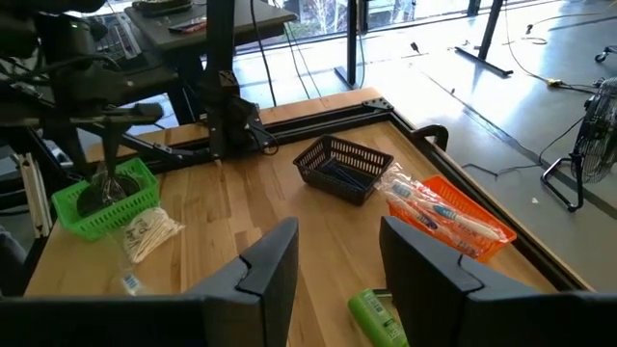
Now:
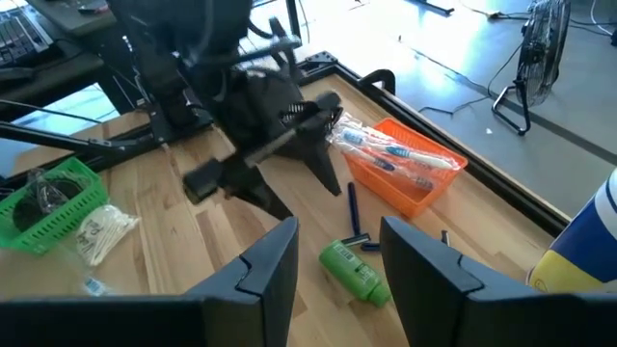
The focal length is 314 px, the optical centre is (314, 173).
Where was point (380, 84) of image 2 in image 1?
[432, 138]
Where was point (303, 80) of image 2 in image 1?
[356, 122]
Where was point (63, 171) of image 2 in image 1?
[126, 168]
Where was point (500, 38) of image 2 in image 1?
[559, 107]
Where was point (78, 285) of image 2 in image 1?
[118, 279]
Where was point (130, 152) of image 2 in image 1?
[186, 162]
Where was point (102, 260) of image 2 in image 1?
[143, 259]
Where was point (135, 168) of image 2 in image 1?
[187, 177]
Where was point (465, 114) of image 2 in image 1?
[510, 178]
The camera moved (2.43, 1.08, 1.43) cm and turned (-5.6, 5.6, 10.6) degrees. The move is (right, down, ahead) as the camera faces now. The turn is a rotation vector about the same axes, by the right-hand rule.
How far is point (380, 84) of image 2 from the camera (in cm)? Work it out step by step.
Same point in image 1: (432, 138)
Lens distortion: small
Without the rotation = (432, 138) rotated by (5.6, -5.6, -10.6) degrees = (389, 90)
Shift in x = 389 − 380 = 9 px, too small to triangulate
Depth ≈ 67.9 cm
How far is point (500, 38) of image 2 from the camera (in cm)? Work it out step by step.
Same point in image 1: (559, 107)
Lens distortion: small
Without the rotation = (559, 107) rotated by (5.6, -5.6, -10.6) degrees = (502, 40)
Shift in x = 502 − 500 = 2 px, too small to triangulate
Depth ≈ 248.5 cm
